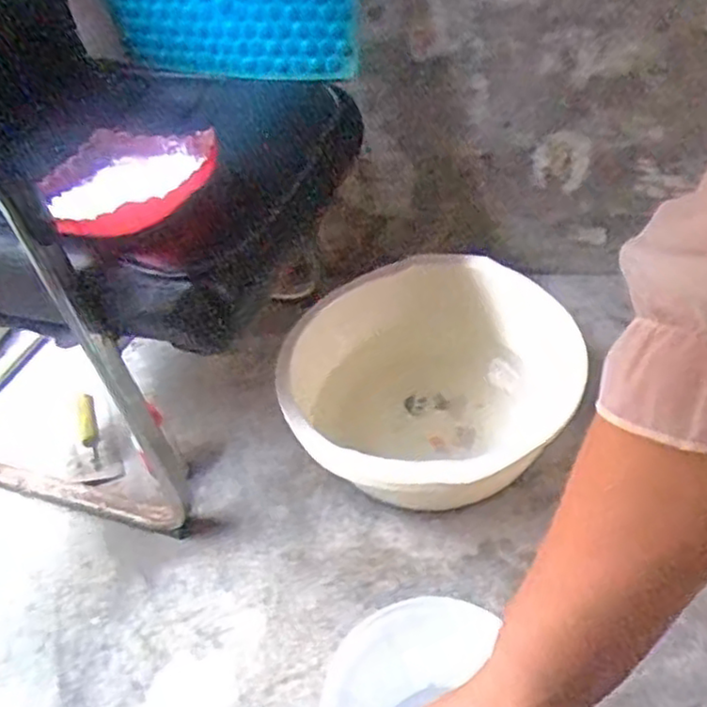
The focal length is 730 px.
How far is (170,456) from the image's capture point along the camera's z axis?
1.103m

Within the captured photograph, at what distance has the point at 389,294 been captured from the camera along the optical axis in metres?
1.118

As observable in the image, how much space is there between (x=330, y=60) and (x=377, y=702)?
2.735 feet

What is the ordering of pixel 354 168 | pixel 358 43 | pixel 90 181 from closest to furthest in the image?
1. pixel 90 181
2. pixel 358 43
3. pixel 354 168

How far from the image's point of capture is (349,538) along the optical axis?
1000 mm

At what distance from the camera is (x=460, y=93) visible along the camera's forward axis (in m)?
1.183

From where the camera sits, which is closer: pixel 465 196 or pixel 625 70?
pixel 625 70

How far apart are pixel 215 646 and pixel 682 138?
1.063 metres

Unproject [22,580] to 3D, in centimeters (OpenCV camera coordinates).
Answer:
(-49.2, 33.7, 108.0)

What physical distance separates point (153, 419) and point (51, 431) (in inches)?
18.25

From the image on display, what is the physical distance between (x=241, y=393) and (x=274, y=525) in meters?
0.242

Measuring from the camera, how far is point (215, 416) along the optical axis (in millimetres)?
1149

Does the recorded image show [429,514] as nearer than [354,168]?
Yes

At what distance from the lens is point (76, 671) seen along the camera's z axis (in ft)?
3.128

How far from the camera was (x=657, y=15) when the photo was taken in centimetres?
113.2

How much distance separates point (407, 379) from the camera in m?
1.096

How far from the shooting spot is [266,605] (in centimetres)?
95.0

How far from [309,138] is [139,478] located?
0.577 m

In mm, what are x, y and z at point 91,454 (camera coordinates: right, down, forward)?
(-422, 163, 1172)

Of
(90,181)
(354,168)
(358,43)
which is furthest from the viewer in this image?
(354,168)

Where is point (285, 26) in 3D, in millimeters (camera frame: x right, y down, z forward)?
(-98, -472, 1051)

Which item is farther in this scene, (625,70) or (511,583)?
(625,70)

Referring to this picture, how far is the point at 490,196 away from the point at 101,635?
0.916 meters
